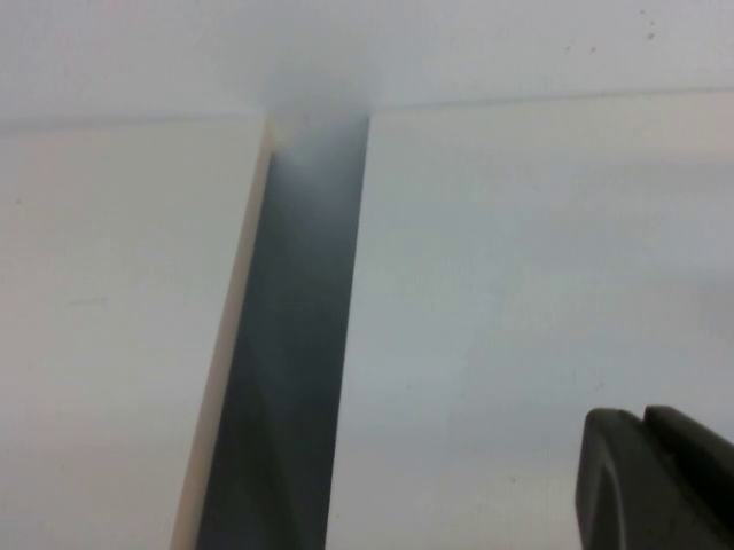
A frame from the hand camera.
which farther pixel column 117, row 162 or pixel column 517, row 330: pixel column 117, row 162
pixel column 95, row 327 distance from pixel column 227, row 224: 12.1 cm
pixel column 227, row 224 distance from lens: 52.0 cm
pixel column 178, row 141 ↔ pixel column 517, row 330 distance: 33.7 cm
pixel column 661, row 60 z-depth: 52.4 cm
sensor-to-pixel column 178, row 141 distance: 59.3 cm
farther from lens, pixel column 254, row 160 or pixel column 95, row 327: pixel column 254, row 160
